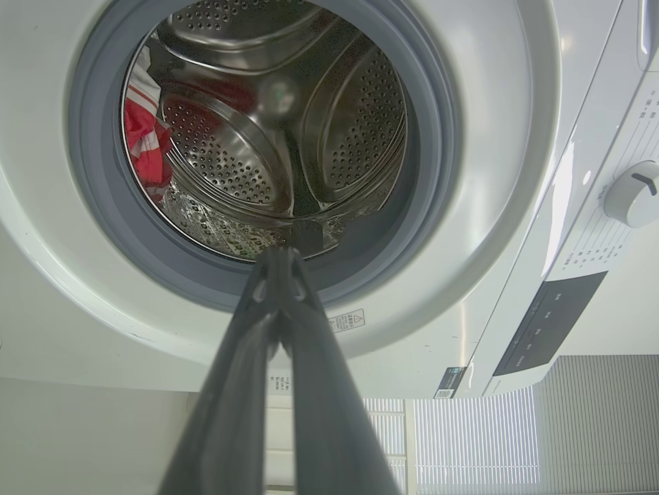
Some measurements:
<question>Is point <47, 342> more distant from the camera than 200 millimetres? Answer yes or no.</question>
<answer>yes</answer>
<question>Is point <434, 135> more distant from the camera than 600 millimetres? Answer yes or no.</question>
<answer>no</answer>
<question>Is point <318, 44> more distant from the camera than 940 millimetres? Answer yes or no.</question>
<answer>no</answer>
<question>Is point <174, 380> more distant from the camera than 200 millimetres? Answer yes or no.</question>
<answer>yes</answer>
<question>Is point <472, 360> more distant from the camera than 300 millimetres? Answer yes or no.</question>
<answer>yes</answer>
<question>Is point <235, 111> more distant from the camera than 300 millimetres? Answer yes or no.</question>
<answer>yes</answer>
